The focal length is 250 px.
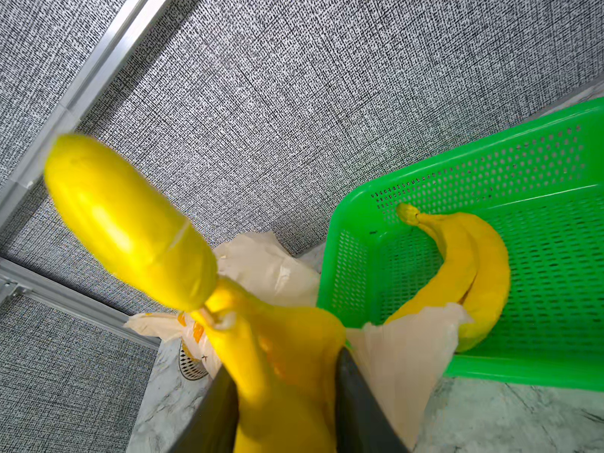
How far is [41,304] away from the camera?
624 mm

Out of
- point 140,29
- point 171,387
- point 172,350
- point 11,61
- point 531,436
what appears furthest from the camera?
point 172,350

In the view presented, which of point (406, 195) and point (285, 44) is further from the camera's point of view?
point (406, 195)

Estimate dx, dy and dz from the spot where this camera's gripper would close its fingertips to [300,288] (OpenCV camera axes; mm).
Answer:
(1, 35, 271)

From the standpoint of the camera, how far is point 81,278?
654mm

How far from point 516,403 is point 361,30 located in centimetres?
46.0

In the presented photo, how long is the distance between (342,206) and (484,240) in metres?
0.20

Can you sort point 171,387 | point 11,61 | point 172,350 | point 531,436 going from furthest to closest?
point 172,350 > point 171,387 > point 11,61 > point 531,436

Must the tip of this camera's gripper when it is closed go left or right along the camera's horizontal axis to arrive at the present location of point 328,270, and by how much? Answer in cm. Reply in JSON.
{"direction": "right", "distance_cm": 4.3}

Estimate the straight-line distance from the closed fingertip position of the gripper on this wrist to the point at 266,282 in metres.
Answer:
0.26

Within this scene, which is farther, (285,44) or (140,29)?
(285,44)

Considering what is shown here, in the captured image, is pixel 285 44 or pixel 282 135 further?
pixel 282 135

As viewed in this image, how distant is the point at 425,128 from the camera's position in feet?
1.53

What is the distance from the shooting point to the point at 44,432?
541 mm

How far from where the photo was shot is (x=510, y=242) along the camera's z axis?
34.9cm

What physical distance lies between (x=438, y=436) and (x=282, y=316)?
317mm

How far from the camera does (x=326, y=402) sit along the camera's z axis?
0.08 m

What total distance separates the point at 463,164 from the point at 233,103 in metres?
0.36

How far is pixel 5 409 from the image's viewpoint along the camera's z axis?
50.7cm

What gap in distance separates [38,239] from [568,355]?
0.93 metres

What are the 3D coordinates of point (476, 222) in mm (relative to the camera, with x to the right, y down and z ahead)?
(231, -5, 349)

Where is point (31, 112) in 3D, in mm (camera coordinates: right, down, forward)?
(-447, -175, 388)

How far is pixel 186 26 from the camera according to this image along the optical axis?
1.124 ft

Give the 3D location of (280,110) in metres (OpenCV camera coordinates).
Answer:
(-0.038, -0.185, 0.428)

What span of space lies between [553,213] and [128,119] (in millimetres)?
638

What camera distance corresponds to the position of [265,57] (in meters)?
0.38

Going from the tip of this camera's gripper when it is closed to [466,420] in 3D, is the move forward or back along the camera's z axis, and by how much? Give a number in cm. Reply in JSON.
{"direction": "forward", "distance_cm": 18.8}
